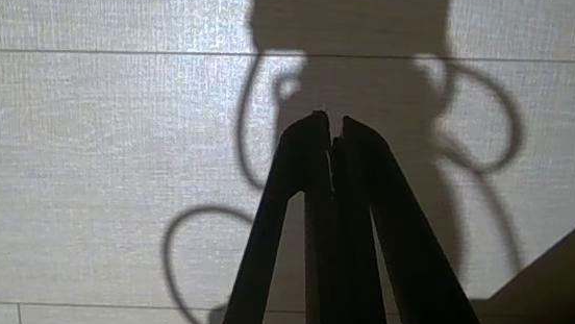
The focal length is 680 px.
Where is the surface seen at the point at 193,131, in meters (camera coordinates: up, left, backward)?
(0.021, 0.067, -0.483)

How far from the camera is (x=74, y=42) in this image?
464 millimetres

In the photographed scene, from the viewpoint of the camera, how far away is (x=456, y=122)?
0.48m

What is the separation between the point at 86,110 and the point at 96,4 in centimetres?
7.4

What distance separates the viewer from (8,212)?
499 mm

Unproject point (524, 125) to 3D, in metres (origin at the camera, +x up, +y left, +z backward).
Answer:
(0.026, -0.166, -0.482)

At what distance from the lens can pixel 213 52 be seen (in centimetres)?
46.7

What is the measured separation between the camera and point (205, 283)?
1.695 ft

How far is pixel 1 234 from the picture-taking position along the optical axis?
1.656 feet

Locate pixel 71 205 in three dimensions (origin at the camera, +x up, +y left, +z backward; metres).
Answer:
(-0.032, 0.160, -0.498)

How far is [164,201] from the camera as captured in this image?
497 mm

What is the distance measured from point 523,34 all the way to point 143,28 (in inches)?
10.16

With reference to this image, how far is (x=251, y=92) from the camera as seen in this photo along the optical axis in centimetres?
47.5

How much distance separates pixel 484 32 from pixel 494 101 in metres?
0.05

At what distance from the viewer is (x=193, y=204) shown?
19.60 inches

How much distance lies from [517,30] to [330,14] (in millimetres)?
127

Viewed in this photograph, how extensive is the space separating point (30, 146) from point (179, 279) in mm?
147

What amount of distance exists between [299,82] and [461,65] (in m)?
0.11
